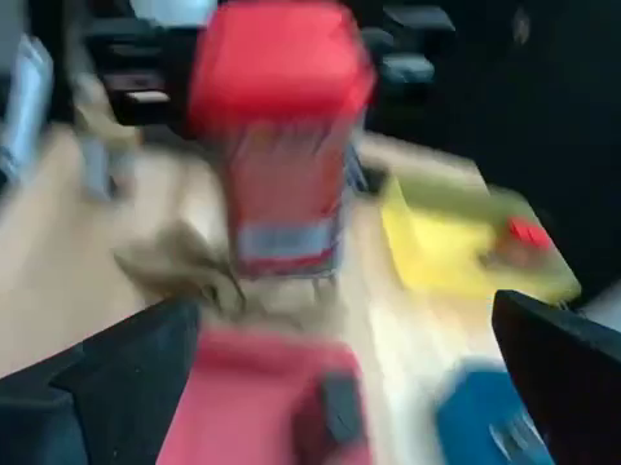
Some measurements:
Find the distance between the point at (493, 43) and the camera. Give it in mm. 1158
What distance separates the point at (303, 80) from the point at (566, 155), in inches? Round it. 58
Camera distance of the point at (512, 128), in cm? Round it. 129
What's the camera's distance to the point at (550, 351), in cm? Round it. 8
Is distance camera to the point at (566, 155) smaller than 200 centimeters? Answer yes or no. Yes
